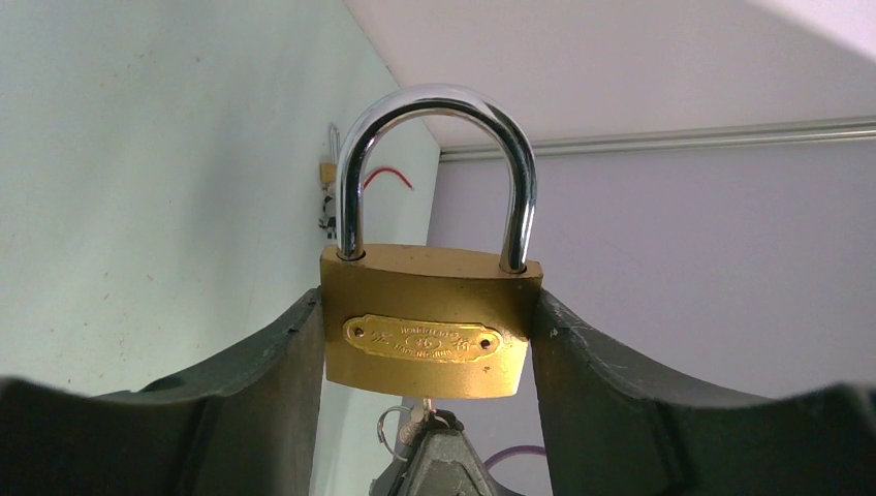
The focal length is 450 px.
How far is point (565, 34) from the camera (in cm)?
67.4
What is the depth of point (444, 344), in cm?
13.6
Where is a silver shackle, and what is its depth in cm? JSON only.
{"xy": [420, 100], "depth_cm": 11.1}
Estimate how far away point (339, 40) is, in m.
0.636
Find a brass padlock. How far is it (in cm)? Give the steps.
Position in the image: (430, 307)
Endpoints: (338, 241), (528, 241)
Size in the image = 528 - 338 = 190 px
Real size: about 5.5 cm
Depth = focal length * real size / size in the image = 450 * 5.5 / 190 = 13.0 cm
